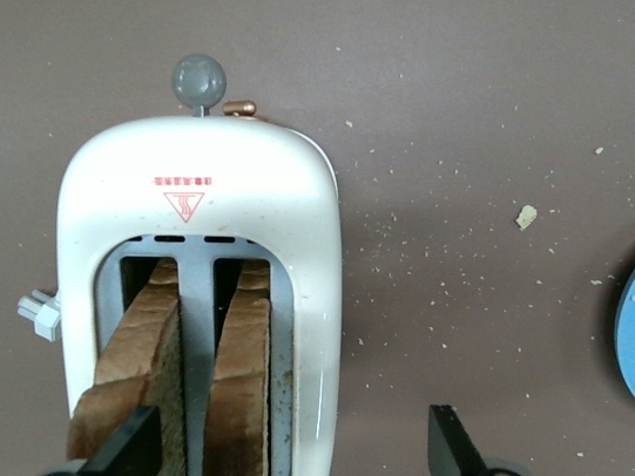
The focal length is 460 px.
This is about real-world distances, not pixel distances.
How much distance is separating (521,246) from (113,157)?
0.31m

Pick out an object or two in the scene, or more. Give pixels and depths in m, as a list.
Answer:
- toaster [197, 192]: 0.193 m

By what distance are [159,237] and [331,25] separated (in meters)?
0.22

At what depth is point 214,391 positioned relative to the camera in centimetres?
15.1

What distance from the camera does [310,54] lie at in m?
0.34

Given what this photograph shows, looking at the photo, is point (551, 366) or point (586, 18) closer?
point (586, 18)

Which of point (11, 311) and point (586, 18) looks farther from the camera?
point (11, 311)

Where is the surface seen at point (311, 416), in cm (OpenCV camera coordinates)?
(-0.3, 8.5, 21.5)

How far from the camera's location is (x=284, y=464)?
220 mm

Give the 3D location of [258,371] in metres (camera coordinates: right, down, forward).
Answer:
(-0.021, 0.047, 0.161)

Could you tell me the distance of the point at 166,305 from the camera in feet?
0.65

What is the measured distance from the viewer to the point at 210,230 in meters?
0.20

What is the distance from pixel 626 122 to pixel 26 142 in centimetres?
46.0

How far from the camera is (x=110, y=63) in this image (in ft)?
1.10

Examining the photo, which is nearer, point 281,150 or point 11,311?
point 281,150

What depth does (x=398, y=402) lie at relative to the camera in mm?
388

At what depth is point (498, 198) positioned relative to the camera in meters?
0.36

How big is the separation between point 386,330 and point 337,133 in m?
0.17
